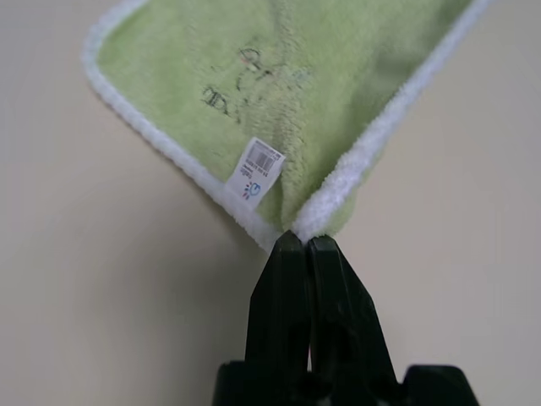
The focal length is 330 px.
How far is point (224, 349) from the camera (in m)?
0.183
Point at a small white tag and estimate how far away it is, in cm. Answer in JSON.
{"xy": [258, 171], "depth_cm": 16.0}
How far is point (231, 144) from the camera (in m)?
0.172
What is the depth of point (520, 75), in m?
0.220
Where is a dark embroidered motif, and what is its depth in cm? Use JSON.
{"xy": [246, 80], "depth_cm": 18.0}
